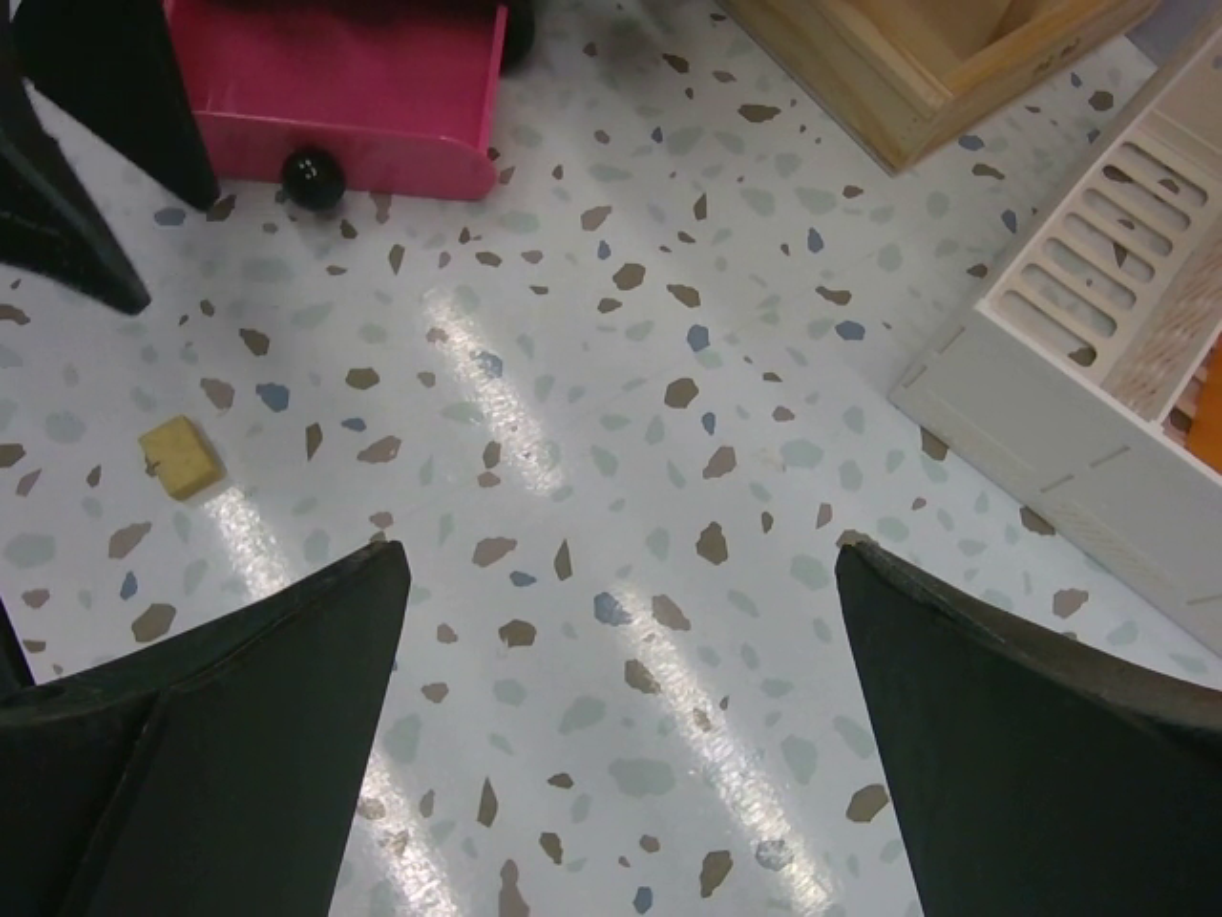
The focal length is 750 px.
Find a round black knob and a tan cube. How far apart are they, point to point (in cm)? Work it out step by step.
Round black knob: pixel (312, 176), depth: about 36.2 cm
Tan cube: pixel (184, 463), depth: about 33.2 cm
Offset in the image plane: about 14.6 cm
Depth offset = 36.2 - 33.2 = 3.0 cm
Distance = sqrt(offset in the image plane^2 + depth offset^2) = sqrt(14.6^2 + 3.0^2) = 14.9 cm
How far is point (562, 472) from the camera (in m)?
0.357
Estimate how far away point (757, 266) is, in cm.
40.3
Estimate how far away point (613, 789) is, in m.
0.313
